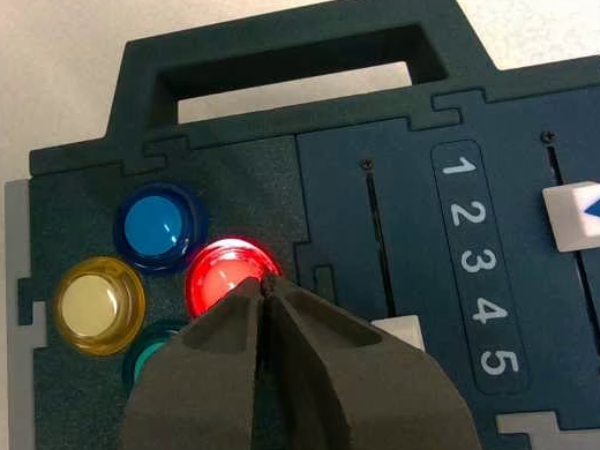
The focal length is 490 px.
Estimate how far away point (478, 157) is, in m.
0.154
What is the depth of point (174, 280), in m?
0.165
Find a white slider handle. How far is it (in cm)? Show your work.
Position in the image: (580, 214)
Opposite edges: (572, 183), (590, 248)
Apparent size = √((590 - 572)² + (248 - 183)²) = 67 px
Actual size ≈ 1.9 cm
Depth = focal length · actual size / apparent size = 490 · 1.9 / 67 = 13.9 cm
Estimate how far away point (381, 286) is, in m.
0.152
